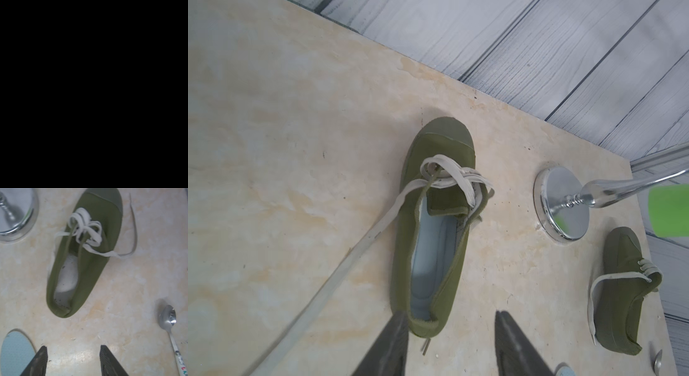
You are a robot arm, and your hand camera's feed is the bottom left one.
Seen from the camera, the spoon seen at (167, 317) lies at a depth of 24.2 cm.
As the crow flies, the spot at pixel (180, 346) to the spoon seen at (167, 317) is 6.8 cm.
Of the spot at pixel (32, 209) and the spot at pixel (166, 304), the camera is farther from the spot at pixel (166, 304).
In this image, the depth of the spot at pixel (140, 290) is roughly 25.1 cm.
